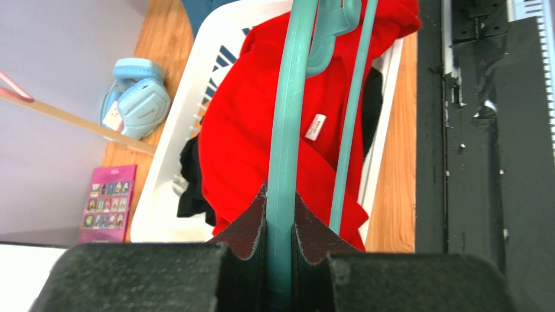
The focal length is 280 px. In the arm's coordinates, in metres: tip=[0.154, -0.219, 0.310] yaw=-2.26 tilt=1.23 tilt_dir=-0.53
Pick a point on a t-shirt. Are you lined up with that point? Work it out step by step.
T-shirt: pixel (248, 130)
Where the gripper would land if it went straight down: (322, 212)
Error right in the image ≈ -0.082 m
Error up in the image ≈ 0.092 m
Image right, in the arm's axes = (cos(yaw), sin(yaw)) = (cos(-2.26), sin(-2.26)) = (-0.636, -0.772)
Image up, in the arm's axes = (-sin(yaw), cos(yaw)) = (0.772, -0.636)
Move = error right * image right + error up * image up = -0.082 * (-0.636, -0.772) + 0.092 * (0.772, -0.636) = (0.123, 0.005) m
New position = tip + move = (0.154, -0.219) + (0.123, 0.005) = (0.277, -0.214) m
Length of the move = sqrt(0.123^2 + 0.005^2) = 0.123 m
Lined up (within 0.02 m)? 0.123 >= 0.02, so no
